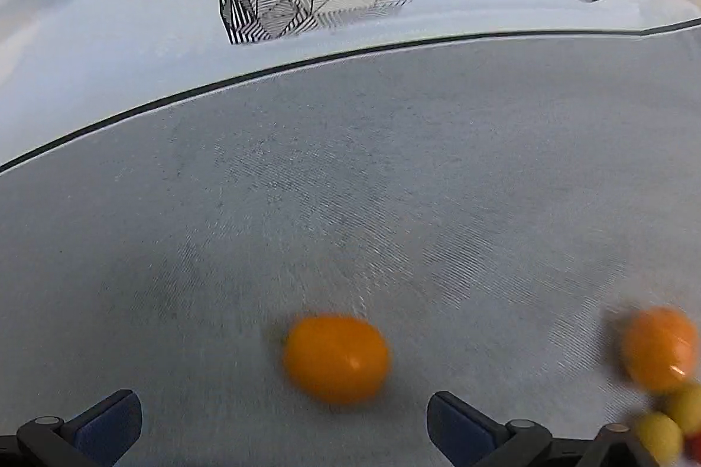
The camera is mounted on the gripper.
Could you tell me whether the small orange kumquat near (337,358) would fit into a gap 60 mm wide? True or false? true
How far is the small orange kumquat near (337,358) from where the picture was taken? 150 mm
